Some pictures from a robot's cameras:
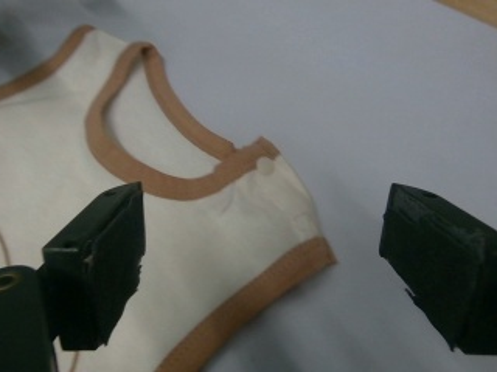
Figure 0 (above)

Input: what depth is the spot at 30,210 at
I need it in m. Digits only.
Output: 0.154
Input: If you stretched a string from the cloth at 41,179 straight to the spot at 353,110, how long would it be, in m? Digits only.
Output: 0.168
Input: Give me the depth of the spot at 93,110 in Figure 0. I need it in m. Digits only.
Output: 0.189
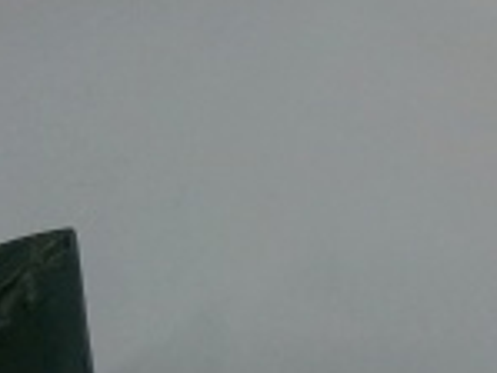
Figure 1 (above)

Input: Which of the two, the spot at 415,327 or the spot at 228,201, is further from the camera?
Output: spot at 228,201
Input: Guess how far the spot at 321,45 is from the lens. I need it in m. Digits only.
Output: 0.246
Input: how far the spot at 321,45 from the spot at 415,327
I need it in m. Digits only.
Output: 0.119
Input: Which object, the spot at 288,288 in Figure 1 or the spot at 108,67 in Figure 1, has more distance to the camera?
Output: spot at 108,67 in Figure 1
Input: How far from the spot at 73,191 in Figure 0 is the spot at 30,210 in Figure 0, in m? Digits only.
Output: 0.021
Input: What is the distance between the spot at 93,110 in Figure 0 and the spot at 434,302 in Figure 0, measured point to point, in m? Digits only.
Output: 0.185
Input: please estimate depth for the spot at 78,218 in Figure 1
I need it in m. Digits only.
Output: 0.193
